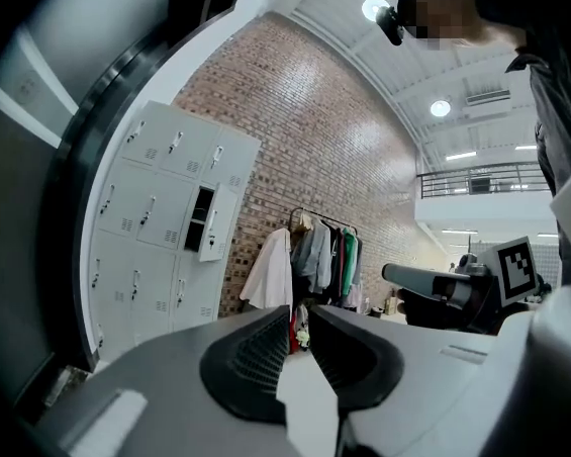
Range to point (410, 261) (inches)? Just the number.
137.5

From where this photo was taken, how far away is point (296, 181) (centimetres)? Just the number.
169.3

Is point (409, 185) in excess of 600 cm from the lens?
Nope.

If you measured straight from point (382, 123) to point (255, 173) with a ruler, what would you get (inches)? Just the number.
128.6

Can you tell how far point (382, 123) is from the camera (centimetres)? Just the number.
265.9

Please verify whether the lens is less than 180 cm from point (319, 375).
Yep.

